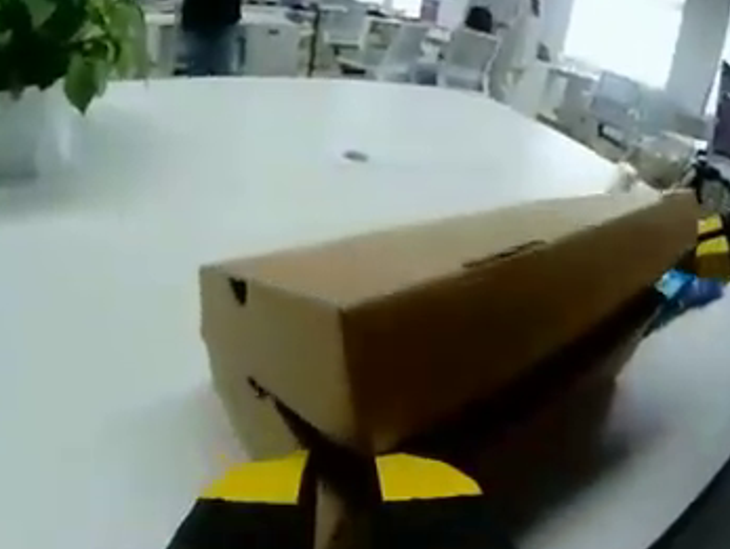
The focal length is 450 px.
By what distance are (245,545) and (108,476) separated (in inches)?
7.66

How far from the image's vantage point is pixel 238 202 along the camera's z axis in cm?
48.3

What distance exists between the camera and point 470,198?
595mm

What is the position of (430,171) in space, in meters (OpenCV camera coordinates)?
(0.099, -0.155, 0.653)

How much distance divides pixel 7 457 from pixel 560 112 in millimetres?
5210

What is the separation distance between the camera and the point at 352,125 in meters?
0.79

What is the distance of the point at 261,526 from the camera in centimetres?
7.5

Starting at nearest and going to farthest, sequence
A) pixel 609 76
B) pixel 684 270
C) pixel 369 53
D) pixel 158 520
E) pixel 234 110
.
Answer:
pixel 158 520, pixel 684 270, pixel 234 110, pixel 609 76, pixel 369 53

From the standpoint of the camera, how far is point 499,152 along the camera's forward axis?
0.81 metres

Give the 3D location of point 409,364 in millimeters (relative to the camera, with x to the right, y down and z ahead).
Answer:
(11, 21, 103)

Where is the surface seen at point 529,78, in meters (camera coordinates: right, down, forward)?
(1.517, -1.762, 3.579)

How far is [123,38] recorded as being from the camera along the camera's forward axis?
48.5 centimetres

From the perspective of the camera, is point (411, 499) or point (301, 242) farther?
point (301, 242)

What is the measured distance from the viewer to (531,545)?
0.695 feet

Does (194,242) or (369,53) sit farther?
(369,53)

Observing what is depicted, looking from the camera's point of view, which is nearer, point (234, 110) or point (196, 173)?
point (196, 173)

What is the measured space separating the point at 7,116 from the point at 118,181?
0.613ft

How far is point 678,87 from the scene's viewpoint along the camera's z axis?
3.56 m

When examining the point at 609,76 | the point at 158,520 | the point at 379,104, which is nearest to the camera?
the point at 158,520

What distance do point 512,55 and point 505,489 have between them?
12.120 feet

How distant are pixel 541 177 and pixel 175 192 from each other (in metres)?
0.60

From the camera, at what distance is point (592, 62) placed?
441.1cm

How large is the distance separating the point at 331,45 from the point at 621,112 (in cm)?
327.1
